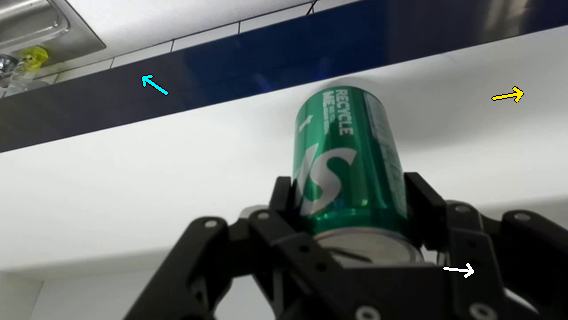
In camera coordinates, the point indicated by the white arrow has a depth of 8.3 cm.
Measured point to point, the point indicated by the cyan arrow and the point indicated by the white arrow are 26.1 cm apart.
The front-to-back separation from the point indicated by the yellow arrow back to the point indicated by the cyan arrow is 4.8 cm.
